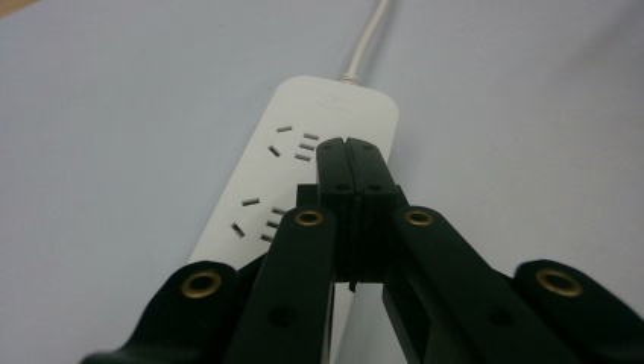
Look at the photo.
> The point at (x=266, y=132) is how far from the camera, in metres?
I'd say 0.168 m.
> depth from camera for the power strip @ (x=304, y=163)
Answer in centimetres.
15.9 cm from the camera.
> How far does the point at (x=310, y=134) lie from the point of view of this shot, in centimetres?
About 16.7 cm.
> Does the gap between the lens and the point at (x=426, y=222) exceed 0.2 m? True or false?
false
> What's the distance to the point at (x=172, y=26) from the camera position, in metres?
Roughly 0.261 m from the viewpoint.
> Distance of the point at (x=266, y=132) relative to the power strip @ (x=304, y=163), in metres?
Somewhere around 0.027 m.
